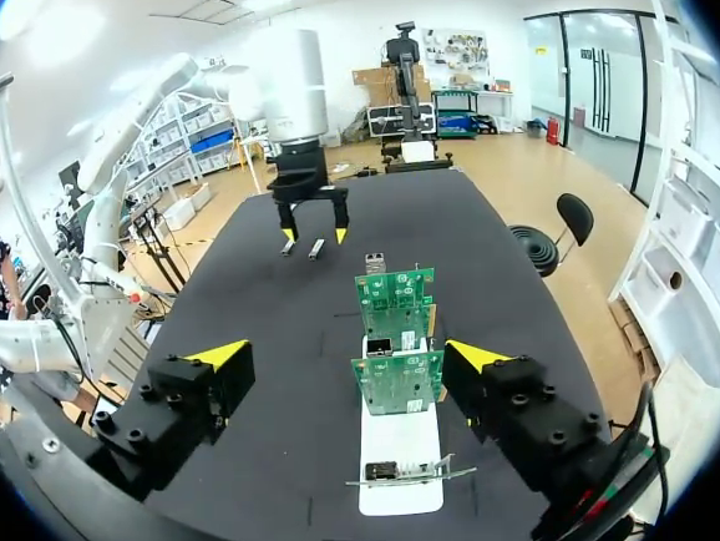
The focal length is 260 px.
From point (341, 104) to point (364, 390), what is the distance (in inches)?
146.73

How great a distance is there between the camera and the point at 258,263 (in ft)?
1.627

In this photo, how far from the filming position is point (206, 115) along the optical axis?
2.679 m

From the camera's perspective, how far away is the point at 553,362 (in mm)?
250

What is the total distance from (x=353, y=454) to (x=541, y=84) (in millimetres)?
4980

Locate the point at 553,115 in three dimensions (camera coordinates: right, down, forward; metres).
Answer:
(3.129, -2.406, 2.782)

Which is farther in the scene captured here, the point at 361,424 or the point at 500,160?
the point at 500,160

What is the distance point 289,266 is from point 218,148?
438.1 centimetres

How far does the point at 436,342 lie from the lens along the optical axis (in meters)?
0.316

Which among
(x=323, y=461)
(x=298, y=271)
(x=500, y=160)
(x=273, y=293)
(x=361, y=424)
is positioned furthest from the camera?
(x=500, y=160)

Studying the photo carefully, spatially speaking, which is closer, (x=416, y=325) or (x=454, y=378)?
(x=454, y=378)

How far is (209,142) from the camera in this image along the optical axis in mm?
3378

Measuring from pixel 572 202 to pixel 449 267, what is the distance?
0.868 metres

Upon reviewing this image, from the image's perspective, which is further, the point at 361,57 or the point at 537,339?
the point at 361,57

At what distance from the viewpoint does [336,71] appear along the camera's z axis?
2755mm

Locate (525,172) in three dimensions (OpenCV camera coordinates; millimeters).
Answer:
(1712, -979, 2187)

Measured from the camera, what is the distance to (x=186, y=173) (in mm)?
3778

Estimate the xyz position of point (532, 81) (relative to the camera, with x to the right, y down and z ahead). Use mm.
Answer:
(2886, -3045, 2771)

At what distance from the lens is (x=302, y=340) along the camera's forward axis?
1.143 feet

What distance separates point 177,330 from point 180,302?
8.0cm

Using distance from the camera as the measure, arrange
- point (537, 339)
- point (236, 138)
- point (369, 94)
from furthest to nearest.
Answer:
point (236, 138), point (369, 94), point (537, 339)

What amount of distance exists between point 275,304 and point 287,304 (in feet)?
0.064

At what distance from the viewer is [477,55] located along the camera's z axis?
8.487ft
